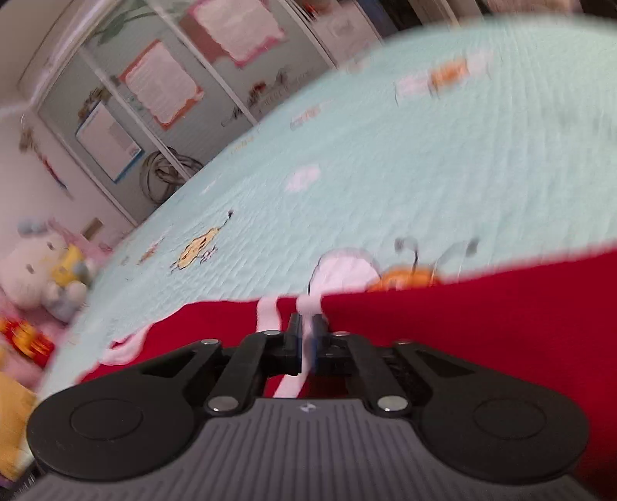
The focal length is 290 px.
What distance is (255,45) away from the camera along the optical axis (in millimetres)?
1555

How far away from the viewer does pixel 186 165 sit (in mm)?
2020

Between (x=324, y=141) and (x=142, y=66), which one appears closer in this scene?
(x=324, y=141)

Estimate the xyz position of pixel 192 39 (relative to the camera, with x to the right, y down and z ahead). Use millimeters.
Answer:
(-818, -1471, 1461)

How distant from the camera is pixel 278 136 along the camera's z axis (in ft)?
1.928

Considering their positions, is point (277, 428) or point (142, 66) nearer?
point (277, 428)

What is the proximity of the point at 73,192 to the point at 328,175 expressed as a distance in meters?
2.420

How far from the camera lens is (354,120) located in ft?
1.215

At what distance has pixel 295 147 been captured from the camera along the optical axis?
0.445 meters

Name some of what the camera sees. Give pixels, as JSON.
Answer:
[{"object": "white-striped sleeve cuff", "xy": [309, 308]}]

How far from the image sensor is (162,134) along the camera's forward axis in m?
1.849

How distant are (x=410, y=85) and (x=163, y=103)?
202.4 cm

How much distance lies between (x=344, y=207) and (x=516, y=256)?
14.6 cm

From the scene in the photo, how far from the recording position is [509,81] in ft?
0.667

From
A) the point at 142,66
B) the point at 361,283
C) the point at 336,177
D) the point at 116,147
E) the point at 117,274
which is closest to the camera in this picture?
the point at 361,283

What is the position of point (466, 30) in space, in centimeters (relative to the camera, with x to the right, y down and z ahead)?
(33.2, -47.4, 40.6)

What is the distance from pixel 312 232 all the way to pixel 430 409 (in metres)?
0.195

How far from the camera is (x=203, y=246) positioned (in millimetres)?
408
